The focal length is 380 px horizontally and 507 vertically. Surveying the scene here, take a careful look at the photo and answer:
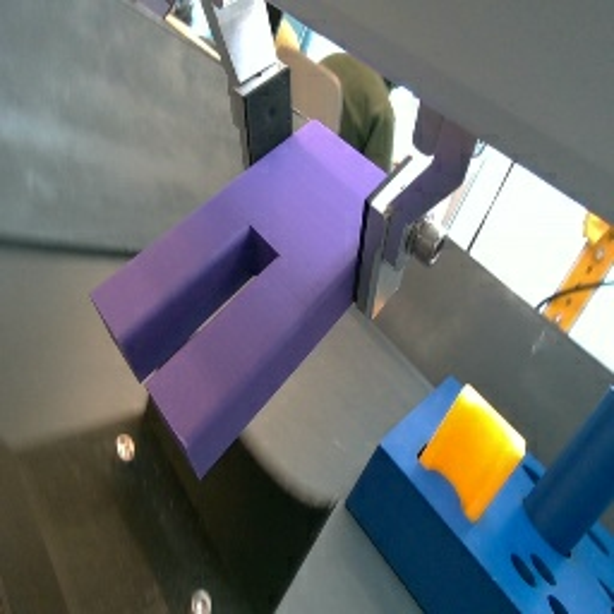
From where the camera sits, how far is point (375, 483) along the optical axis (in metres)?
0.27

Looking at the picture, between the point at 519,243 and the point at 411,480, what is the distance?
2771 mm

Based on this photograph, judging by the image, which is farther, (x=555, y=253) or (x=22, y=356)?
(x=555, y=253)

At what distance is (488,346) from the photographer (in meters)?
0.52

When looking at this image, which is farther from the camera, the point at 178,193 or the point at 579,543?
the point at 178,193

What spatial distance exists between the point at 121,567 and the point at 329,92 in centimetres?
142.0

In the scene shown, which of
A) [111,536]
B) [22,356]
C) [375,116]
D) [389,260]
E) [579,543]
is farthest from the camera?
[375,116]

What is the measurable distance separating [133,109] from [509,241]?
9.095ft

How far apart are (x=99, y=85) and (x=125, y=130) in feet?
0.12

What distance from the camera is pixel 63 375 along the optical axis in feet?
0.75

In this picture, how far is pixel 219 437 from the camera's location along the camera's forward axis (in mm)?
101

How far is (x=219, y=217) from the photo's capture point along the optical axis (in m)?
0.13

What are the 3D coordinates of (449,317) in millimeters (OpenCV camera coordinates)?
(217, 12, 543)

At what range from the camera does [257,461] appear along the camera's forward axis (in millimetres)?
181

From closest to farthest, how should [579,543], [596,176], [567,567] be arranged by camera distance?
[596,176], [567,567], [579,543]

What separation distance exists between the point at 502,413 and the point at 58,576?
50.6 centimetres

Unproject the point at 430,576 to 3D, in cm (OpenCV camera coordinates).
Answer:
(8.7, 13.5, 24.8)

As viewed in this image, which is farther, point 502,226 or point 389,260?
point 502,226

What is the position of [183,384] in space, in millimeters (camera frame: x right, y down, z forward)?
(-31, 15, 98)

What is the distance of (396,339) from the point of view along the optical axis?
57.8cm

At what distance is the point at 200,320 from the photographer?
4.96 inches

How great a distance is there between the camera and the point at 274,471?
0.584 feet

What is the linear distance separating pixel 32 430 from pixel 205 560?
0.344 ft
